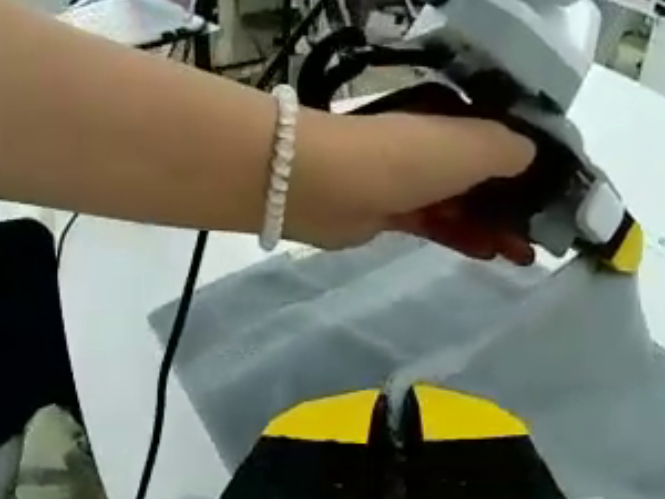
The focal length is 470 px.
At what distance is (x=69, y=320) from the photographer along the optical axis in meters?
0.362

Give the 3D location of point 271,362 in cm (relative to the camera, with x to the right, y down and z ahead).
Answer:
(-4.7, 8.6, 34.8)

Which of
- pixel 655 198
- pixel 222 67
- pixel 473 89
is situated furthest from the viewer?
pixel 222 67

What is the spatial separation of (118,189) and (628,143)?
77.0 centimetres

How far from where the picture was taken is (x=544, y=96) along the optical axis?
16.5 centimetres

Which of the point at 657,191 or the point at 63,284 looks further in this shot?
the point at 657,191

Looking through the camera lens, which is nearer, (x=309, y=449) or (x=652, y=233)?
(x=309, y=449)

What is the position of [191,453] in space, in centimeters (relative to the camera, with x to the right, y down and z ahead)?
(-9.7, 14.0, 28.8)

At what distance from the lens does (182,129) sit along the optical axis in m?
0.129

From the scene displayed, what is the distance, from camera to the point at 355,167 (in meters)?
0.152

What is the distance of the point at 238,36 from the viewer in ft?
8.619

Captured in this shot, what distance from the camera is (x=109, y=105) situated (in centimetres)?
11.8

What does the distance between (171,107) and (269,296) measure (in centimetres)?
28.7

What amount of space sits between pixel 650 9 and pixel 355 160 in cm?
317.0

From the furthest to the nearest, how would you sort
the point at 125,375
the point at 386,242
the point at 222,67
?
the point at 222,67 → the point at 386,242 → the point at 125,375

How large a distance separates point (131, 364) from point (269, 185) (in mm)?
263

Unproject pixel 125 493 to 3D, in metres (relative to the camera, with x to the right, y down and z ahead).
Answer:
(-0.139, 0.165, 0.259)

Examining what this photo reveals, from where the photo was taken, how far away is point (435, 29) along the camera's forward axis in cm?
16.8

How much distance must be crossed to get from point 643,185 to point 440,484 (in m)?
0.647

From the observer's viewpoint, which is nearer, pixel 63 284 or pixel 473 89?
pixel 473 89

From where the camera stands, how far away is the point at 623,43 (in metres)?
3.331

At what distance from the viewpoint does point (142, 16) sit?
2.192 feet
